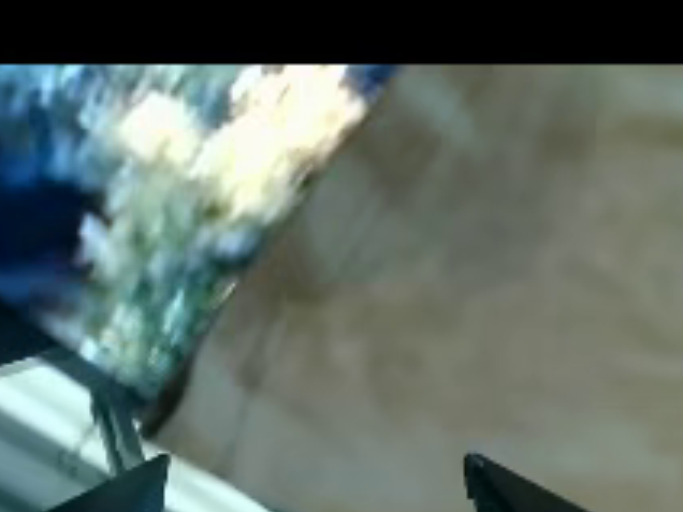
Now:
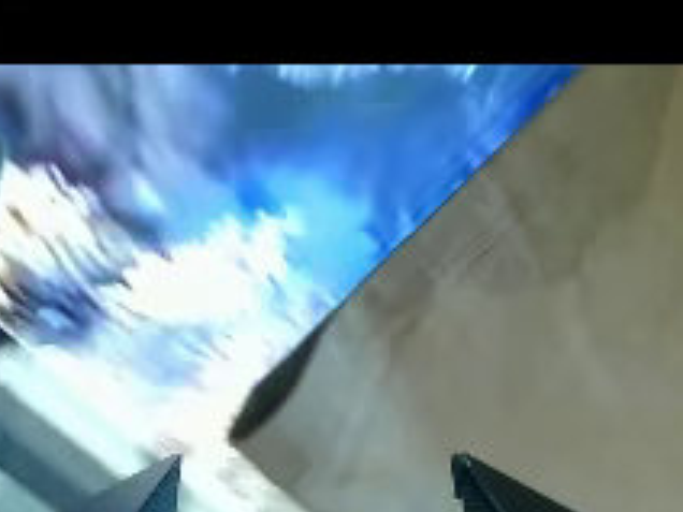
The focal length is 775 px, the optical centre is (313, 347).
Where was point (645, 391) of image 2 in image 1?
[622, 205]
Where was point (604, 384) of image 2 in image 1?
[575, 198]
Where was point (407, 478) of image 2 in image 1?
[362, 319]
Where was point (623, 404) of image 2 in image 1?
[598, 221]
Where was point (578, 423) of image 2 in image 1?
[550, 246]
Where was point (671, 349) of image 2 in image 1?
[647, 152]
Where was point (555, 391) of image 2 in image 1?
[522, 207]
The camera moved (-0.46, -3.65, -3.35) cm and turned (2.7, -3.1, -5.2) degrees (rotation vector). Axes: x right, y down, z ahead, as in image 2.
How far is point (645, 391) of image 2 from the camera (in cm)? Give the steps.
Same point in image 1: (622, 205)
Lens distortion: small
Without the rotation = (622, 205) rotated by (-2.7, 3.1, 5.2) degrees = (680, 270)
Disparity in y = 270 - 391 = -121 px
Pixels from centre = 270 - 347 = -77 px
Depth = (focal length · move down - pixels from centre · move ahead) / disparity = (775 · (-3.65) - (-77) · (-3.35)) / (-121) = (-2828.75 - 257.95) / (-121) = -3086.7 / (-121) = 25.5 cm
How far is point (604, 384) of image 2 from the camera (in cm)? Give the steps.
Same point in image 1: (575, 198)
Lens distortion: small
Without the rotation = (575, 198) rotated by (-2.7, 3.1, 5.2) degrees = (632, 259)
Disparity in y = 259 - 384 = -125 px
Pixels from centre = 259 - 347 = -88 px
Depth = (focal length · move down - pixels from centre · move ahead) / disparity = (775 · (-3.65) - (-88) · (-3.35)) / (-125) = (-2828.75 - 294.8) / (-125) = -3123.55 / (-125) = 25.0 cm
